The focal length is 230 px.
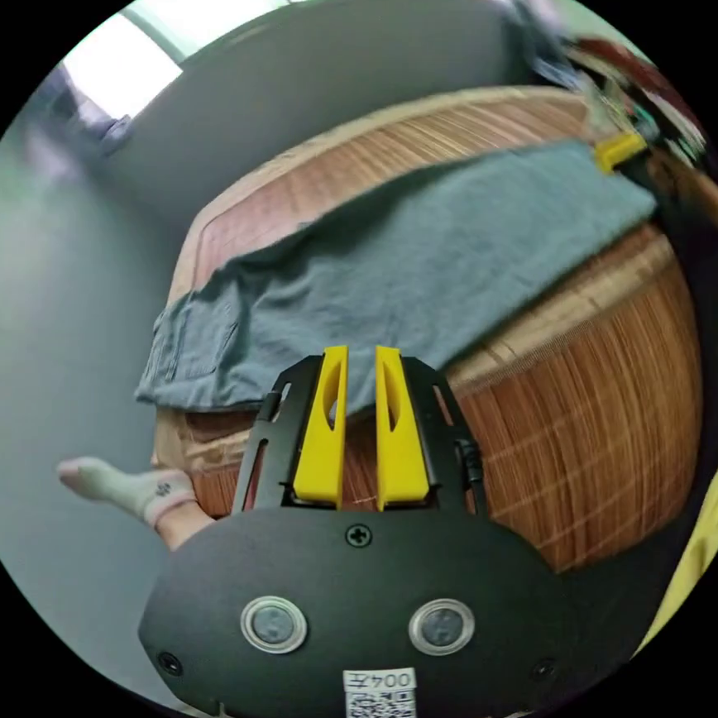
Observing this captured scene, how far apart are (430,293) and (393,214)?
162mm

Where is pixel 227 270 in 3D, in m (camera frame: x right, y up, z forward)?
(-0.255, 0.169, 0.392)

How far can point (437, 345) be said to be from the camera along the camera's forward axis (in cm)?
25.1

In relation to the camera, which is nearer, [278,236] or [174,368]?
[174,368]

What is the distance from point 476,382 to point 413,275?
153mm

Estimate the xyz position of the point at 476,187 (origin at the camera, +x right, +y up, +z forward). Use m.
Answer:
(0.195, 0.283, 0.294)

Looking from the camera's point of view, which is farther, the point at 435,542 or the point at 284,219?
the point at 284,219

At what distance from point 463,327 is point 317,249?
25.1 centimetres

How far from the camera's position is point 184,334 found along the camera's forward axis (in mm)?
375

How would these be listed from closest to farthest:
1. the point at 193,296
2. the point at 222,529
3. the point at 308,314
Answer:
1. the point at 222,529
2. the point at 308,314
3. the point at 193,296

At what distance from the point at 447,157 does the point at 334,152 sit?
316 mm

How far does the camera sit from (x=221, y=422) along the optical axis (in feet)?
1.04

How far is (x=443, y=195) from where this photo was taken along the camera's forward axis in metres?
0.31

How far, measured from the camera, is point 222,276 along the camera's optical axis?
0.40m

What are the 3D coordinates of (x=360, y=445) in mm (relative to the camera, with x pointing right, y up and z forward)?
(1, -96, 250)

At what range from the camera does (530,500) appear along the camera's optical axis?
17.4 cm

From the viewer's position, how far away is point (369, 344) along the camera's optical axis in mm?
275

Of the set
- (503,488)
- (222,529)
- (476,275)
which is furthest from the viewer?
(476,275)

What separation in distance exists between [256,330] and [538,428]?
388mm

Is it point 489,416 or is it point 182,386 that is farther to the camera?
point 182,386

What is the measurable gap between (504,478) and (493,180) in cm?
44.2

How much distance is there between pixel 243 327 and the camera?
34.8 cm

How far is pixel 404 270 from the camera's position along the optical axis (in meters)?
0.29
